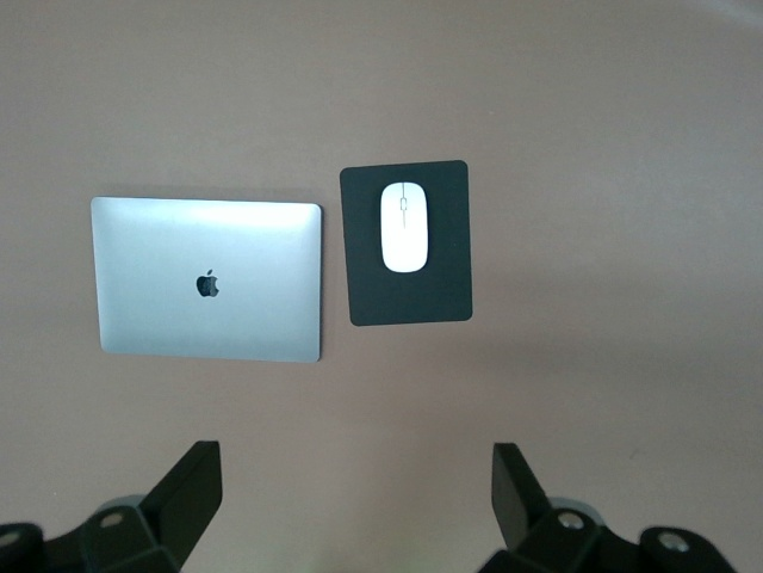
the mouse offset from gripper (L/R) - Right 1.3 in.
